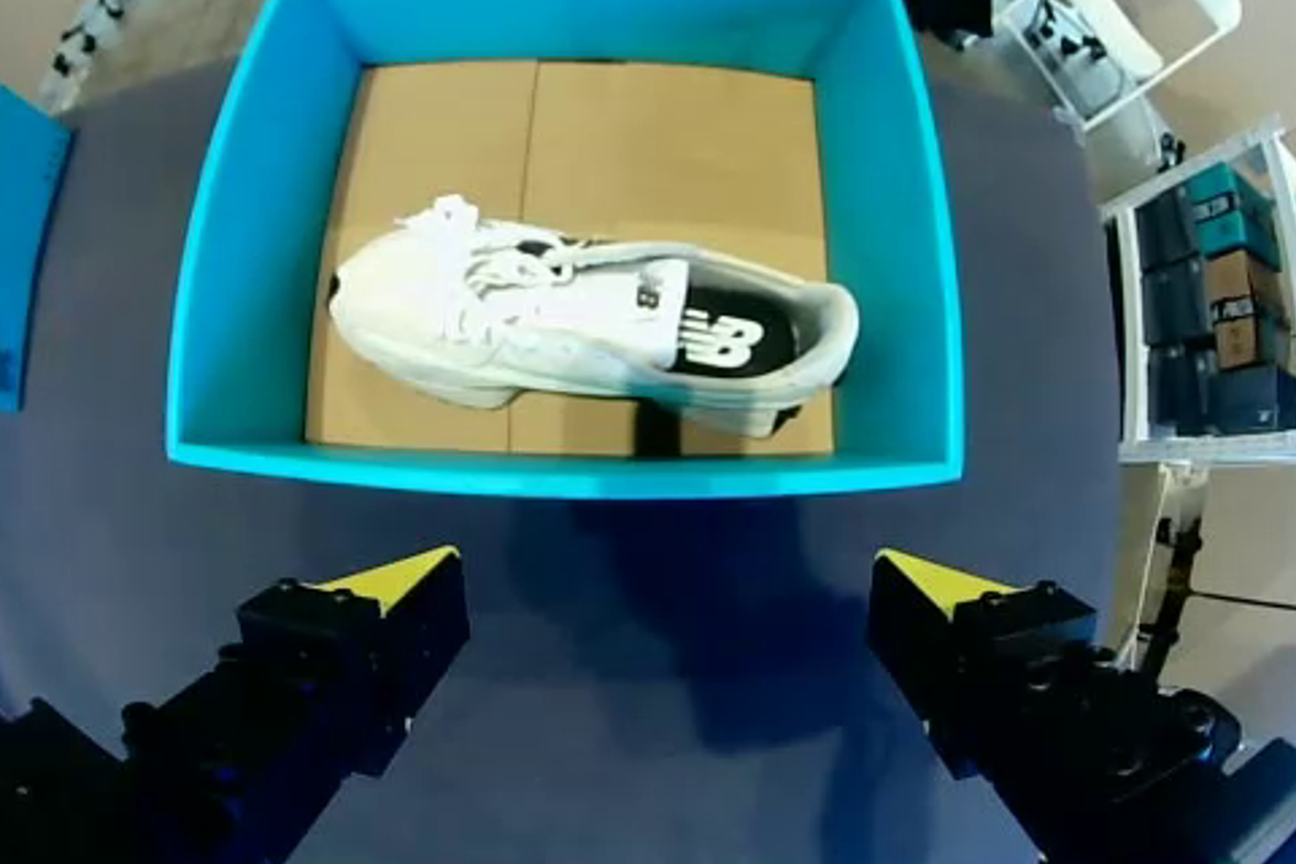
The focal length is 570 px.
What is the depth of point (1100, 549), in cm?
39.1
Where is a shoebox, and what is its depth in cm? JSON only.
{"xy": [514, 6], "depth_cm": 31.5}
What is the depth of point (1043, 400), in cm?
40.0
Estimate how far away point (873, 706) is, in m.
0.346
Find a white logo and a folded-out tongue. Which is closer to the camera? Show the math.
White logo: pixel (724, 338), depth ≈ 32.1 cm
Folded-out tongue: pixel (627, 309), depth ≈ 25.7 cm
Compare the depths: 25.7 < 32.1
Closer: folded-out tongue
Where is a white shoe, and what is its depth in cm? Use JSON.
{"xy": [473, 309], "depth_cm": 26.4}
